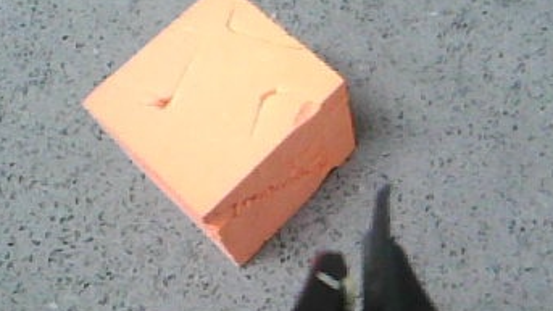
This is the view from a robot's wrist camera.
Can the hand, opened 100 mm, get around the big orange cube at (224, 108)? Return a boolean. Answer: True
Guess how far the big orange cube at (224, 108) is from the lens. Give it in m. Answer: 0.252 m
